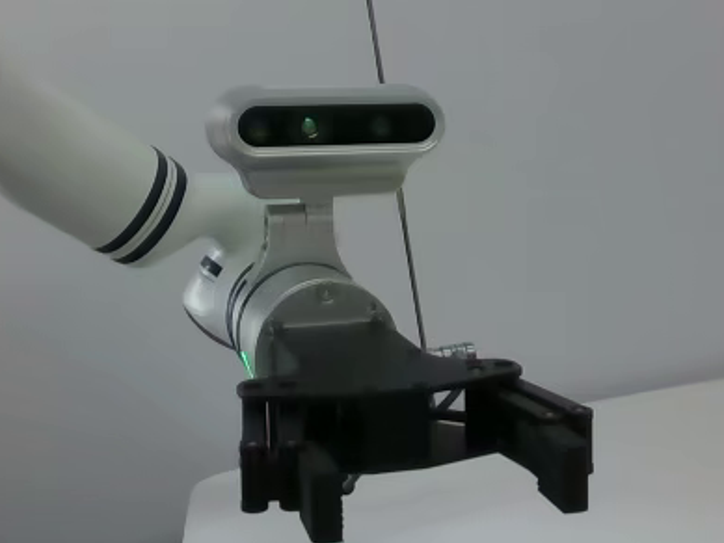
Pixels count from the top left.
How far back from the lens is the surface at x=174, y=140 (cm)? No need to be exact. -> 85 cm or so.
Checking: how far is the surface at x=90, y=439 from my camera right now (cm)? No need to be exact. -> Looks like 87 cm.
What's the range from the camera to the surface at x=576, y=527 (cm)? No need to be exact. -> It's roughly 66 cm from the lens.
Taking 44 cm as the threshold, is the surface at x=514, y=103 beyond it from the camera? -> Yes
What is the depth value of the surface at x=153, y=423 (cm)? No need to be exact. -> Looks like 87 cm.
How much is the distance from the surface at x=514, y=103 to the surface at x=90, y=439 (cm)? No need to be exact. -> I'd say 42 cm.
